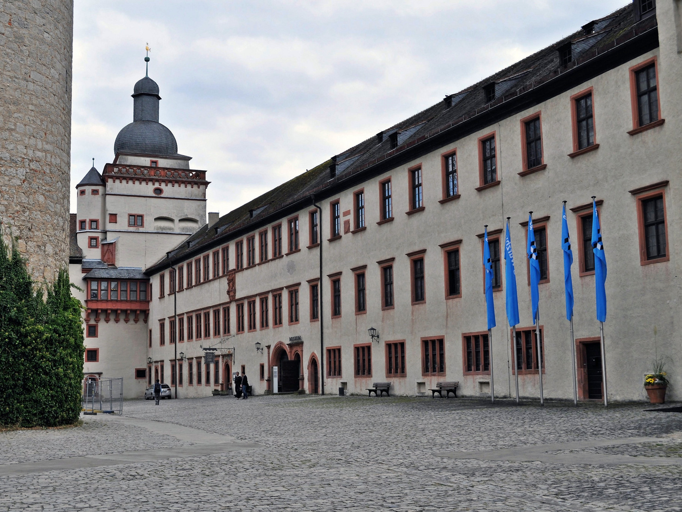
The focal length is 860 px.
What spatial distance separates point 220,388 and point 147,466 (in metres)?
41.0

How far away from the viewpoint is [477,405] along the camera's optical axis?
2473cm

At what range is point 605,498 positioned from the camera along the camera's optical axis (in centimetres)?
817

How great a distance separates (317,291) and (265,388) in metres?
7.91

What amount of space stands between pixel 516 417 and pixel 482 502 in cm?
1173

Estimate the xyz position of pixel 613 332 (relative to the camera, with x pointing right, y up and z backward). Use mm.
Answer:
(7411, -2067, -23504)

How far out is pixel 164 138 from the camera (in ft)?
242

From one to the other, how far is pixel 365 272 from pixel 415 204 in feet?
14.6

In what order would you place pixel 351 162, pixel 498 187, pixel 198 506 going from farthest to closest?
pixel 351 162 → pixel 498 187 → pixel 198 506

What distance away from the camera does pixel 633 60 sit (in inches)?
921

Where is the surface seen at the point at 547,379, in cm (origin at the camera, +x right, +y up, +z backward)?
(615, -368, -2574)

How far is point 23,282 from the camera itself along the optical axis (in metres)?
19.9

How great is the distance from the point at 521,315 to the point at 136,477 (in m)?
18.6

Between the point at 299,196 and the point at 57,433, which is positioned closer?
the point at 57,433

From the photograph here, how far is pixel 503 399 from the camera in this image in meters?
26.9

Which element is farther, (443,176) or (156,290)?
(156,290)

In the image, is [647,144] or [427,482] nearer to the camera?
[427,482]

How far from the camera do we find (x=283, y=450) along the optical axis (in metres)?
14.0

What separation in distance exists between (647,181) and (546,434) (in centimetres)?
1033

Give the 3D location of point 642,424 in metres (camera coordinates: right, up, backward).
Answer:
(5.53, -3.09, -15.86)

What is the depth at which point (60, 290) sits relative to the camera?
68.4 ft

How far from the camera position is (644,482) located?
29.4 feet

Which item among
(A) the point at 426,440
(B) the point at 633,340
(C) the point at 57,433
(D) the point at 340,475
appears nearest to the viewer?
(D) the point at 340,475
